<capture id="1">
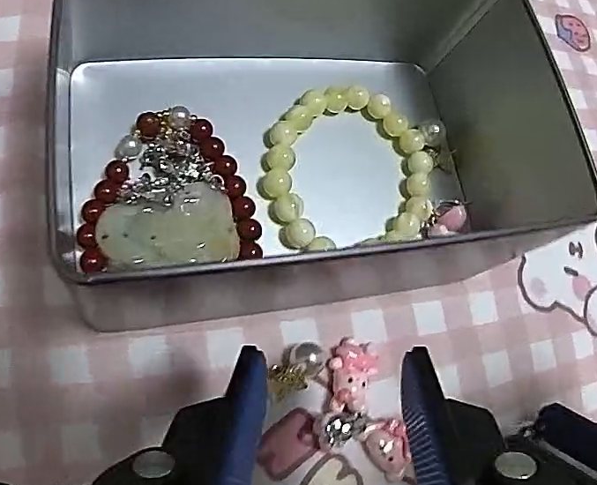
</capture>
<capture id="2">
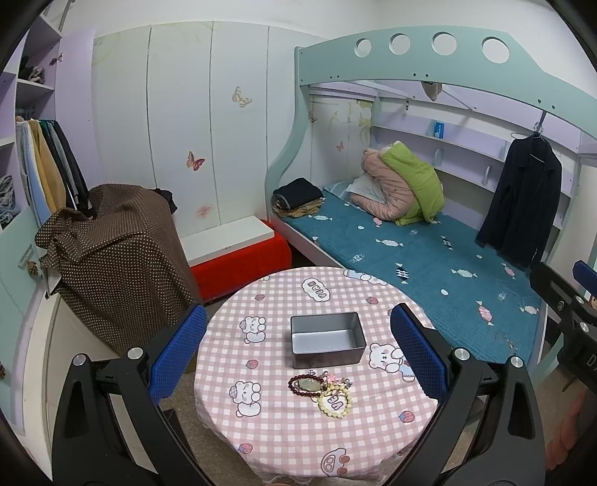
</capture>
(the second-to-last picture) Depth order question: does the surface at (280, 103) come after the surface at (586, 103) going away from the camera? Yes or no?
no
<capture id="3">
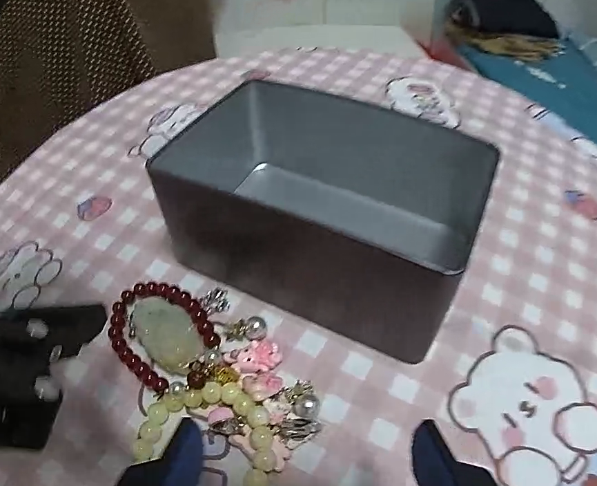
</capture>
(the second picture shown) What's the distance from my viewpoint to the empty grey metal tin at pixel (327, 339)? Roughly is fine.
roughly 0.48 m
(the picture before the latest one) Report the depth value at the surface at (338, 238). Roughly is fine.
roughly 1.37 m
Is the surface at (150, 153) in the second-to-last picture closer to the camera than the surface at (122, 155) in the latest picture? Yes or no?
no
